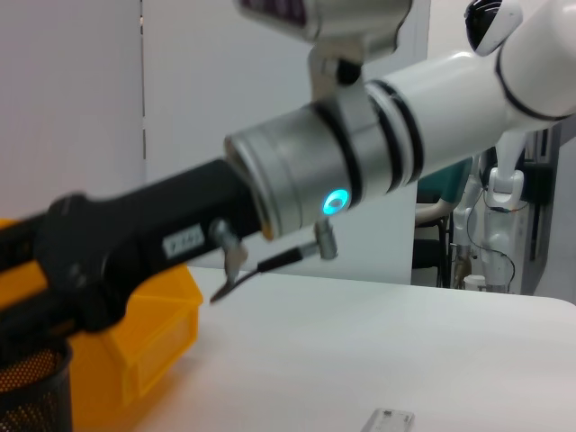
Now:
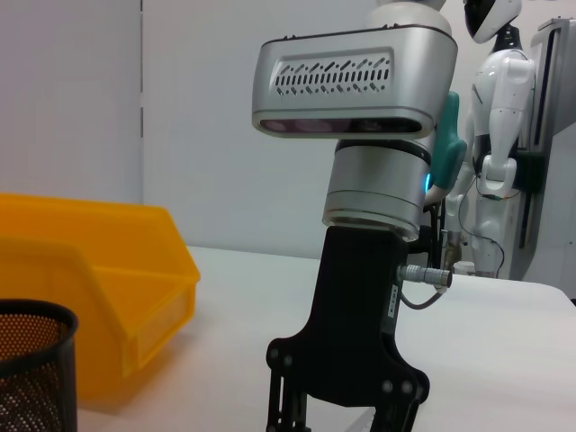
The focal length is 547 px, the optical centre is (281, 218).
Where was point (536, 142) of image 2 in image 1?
[543, 153]
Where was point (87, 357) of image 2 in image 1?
[87, 386]
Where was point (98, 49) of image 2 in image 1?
[99, 72]
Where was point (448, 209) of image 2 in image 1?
[456, 222]
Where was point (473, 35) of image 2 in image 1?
[475, 49]
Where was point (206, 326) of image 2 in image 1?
[210, 349]
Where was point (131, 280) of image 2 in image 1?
[133, 304]
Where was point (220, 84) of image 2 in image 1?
[222, 104]
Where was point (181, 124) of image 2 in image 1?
[183, 145]
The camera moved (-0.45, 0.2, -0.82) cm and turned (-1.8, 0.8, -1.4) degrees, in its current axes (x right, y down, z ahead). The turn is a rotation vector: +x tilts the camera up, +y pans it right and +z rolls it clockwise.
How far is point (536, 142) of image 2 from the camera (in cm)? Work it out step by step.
Match in image 1: (543, 153)
Lens distortion: small
Without the rotation = (543, 153) rotated by (1.8, -0.8, 1.4) degrees = (536, 142)
Disparity in x = 536 - 536 = 0 px, too small to triangulate
Estimated depth ≈ 196.8 cm
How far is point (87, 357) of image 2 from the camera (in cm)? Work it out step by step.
Match in image 1: (87, 386)
Lens distortion: small
Without the rotation = (87, 386) rotated by (1.8, -0.8, 1.4) degrees = (76, 363)
Disparity in x = 76 - 87 = -11 px
Pixels from centre = 76 - 281 = -205 px
Depth = (focal length * move right - pixels from centre * move ahead) / disparity = (547 * (-0.45) - (-205) * (-0.82)) / (-11) = (-246.15 - 168.1) / (-11) = -414.25 / (-11) = 37.7 cm
